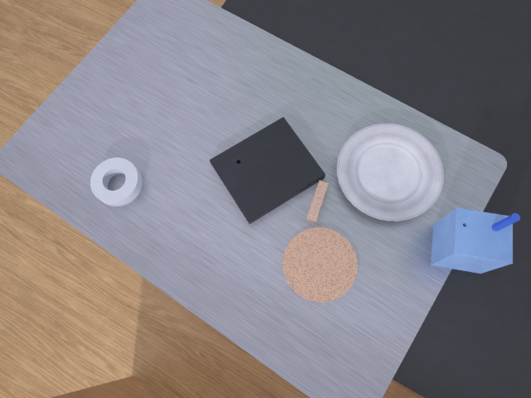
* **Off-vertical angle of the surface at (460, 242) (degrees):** 89
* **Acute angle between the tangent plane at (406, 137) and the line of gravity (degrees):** 76
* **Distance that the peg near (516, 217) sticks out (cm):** 4.3
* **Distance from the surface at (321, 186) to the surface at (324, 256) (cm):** 9.1
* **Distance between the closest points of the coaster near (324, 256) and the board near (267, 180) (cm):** 4.7
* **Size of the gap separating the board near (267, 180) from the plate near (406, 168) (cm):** 1.5
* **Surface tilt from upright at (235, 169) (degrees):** 90
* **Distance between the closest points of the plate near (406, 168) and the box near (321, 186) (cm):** 1.4
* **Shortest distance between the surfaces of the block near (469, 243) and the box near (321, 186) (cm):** 14.7
